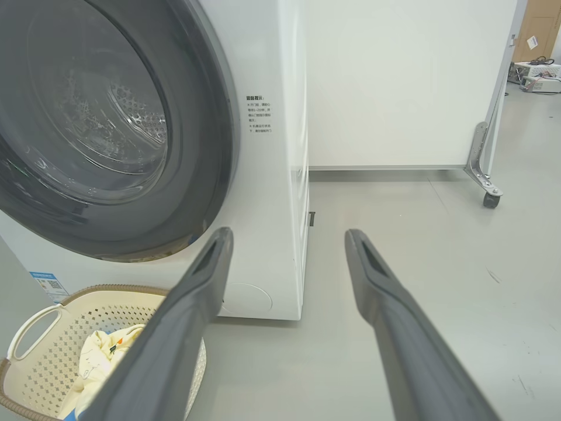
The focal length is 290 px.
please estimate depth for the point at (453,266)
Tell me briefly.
The depth of the point at (453,266) is 0.733 m.
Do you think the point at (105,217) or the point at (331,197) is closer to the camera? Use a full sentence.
Looking at the point at (105,217) and the point at (331,197), what sits nearer the lens is the point at (105,217).
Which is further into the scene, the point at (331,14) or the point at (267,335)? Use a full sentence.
Of the pair the point at (331,14) and the point at (267,335), the one farther out is the point at (331,14).
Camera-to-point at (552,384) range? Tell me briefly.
The point at (552,384) sits 0.466 m from the camera.
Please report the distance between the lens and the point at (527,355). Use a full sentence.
The z-distance from the camera to the point at (527,355) is 0.518 m.
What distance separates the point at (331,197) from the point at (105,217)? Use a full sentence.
As the crow flies, the point at (331,197) to the point at (105,217) is 0.780 m.
